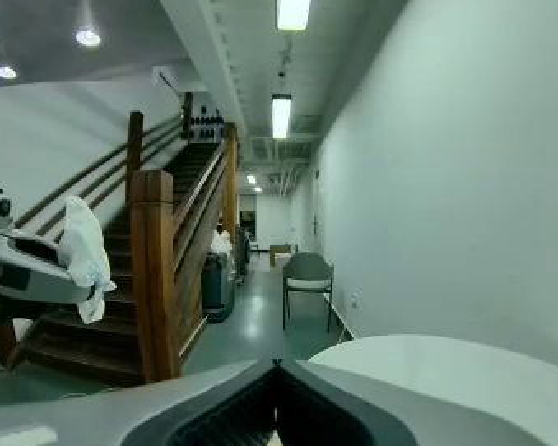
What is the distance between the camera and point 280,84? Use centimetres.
Seen from the camera, point 280,84 lies at a depth of 245.7 centimetres.
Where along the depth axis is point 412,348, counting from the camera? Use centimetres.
In this image, the depth of point 412,348 is roughly 50.4 centimetres.
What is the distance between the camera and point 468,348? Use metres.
Point 468,348 has a depth from the camera of 0.463 metres.
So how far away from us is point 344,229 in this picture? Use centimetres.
Along the camera's viewing axis, point 344,229 is 216.2 centimetres out.
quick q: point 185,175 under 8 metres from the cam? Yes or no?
yes
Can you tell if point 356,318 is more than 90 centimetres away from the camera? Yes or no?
yes
